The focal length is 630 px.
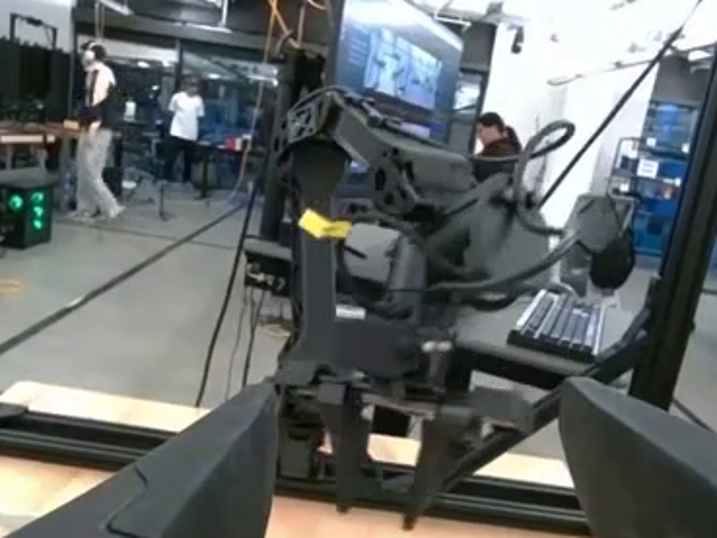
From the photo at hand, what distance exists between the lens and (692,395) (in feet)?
12.28

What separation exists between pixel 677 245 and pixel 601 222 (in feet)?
10.00

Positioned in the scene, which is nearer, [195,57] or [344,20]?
[344,20]

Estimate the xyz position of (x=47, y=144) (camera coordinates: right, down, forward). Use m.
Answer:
(-2.624, -1.046, 5.305)

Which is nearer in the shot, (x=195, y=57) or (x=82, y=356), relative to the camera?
(x=82, y=356)

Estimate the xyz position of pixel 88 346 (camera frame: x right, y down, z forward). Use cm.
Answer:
(-135.4, 39.1, 312.6)

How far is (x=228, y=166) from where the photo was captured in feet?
19.88

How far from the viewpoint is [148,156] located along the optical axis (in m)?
5.94

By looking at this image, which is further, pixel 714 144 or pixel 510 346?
pixel 510 346

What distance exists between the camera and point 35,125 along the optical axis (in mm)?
5028

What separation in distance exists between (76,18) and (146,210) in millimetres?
1813

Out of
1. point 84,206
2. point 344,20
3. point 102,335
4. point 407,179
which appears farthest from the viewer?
point 84,206

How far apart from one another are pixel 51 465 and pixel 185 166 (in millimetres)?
5648

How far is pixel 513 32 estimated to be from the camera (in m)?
5.50

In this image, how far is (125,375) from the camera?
9.490 feet

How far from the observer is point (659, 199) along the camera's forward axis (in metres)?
5.22

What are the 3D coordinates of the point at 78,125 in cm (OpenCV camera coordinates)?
(-239.3, -122.6, 538.7)

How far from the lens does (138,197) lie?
6033 millimetres

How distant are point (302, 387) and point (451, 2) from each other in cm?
563.6

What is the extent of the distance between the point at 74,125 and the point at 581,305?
503.2 centimetres

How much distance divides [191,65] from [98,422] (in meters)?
5.65

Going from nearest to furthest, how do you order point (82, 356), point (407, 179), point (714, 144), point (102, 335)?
point (407, 179)
point (714, 144)
point (82, 356)
point (102, 335)

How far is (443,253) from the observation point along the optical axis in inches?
16.84
